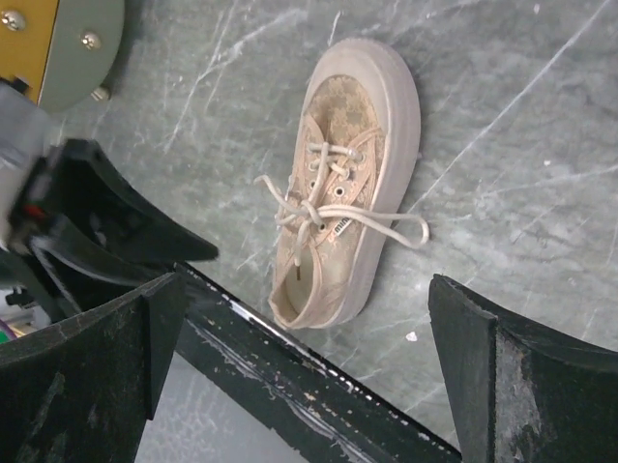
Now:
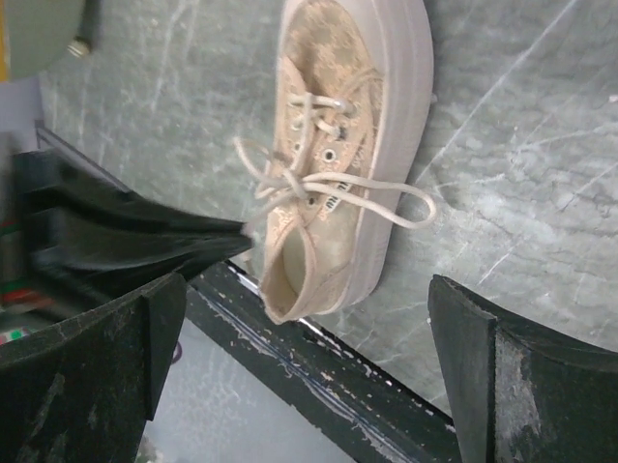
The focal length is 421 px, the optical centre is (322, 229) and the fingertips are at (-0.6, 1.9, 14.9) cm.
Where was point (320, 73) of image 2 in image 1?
[333, 130]
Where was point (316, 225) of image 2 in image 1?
[325, 246]
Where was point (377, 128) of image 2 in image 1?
[379, 172]
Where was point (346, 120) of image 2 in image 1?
[355, 165]
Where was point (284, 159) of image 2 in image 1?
[297, 196]
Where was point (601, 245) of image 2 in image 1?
[541, 268]
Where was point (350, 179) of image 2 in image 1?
[356, 210]
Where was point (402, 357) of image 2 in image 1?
[382, 372]
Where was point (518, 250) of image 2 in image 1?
[481, 274]
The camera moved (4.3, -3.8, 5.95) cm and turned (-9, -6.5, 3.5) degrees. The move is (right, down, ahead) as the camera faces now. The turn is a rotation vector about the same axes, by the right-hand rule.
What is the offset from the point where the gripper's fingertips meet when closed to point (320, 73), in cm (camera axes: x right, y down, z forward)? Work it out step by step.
Match in image 1: (333, 130)
Lens distortion: small
Corrected for the turn = (333, 130) rotated by (9, 6.5, -3.5) degrees = (374, 54)
Parallax in x = 374 − 320 = 54 px
Pixels from centre = 374 − 322 = 52 px
Depth = (focal length × move right − pixels from centre × move ahead) ÷ parallax = (421 × 4.3 − 52 × 5.95) ÷ 54 = (1810.3 − 309.4) ÷ 54 = 1500.9 ÷ 54 = 27.8 cm
Right of the camera = (x − centre x) × depth ÷ focal length = (320 − 322) × 27.8 ÷ 421 = -0.1 cm
Down from the camera = (y − centre y) × depth ÷ focal length = (73 − 229) × 27.8 ÷ 421 = -10.3 cm
From the fingertips = (right, down, depth) − fingertips = (-0.1, -10.3, 27.8) − (-0.6, 1.9, 14.9) = (0.5, -12.2, 12.9) cm
Between the fingers? no
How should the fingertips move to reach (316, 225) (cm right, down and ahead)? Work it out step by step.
Match in image 1: (325, 246)
Lens distortion: small
Corrected for the turn = (325, 246) rotated by (9, 6.5, -3.5) degrees = (372, 178)
Parallax in x = 372 − 316 = 56 px
Pixels from centre = 372 − 322 = 50 px
Depth = (focal length × move right − pixels from centre × move ahead) ÷ parallax = (421 × 4.3 − 50 × 5.95) ÷ 56 = (1810.3 − 297.5) ÷ 56 = 1512.8 ÷ 56 = 27.0 cm
Right of the camera = (x − centre x) × depth ÷ focal length = (316 − 322) × 27.0 ÷ 421 = -0.4 cm
Down from the camera = (y − centre y) × depth ÷ focal length = (225 − 229) × 27.0 ÷ 421 = -0.3 cm
From the fingertips = (right, down, depth) − fingertips = (-0.4, -0.3, 27.0) − (-0.6, 1.9, 14.9) = (0.2, -2.2, 12.1) cm
Between the fingers? no
